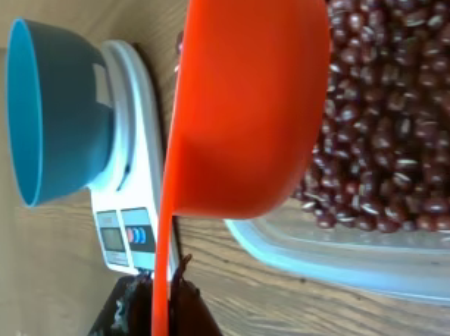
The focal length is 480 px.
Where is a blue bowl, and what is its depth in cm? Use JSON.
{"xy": [59, 109], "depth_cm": 35.6}
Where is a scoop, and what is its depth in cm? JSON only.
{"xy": [252, 85], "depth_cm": 9.4}
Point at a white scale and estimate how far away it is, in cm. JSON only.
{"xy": [124, 187], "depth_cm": 42.6}
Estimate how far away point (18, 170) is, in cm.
47.6
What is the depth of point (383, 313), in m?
0.214
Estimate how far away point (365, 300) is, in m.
0.222
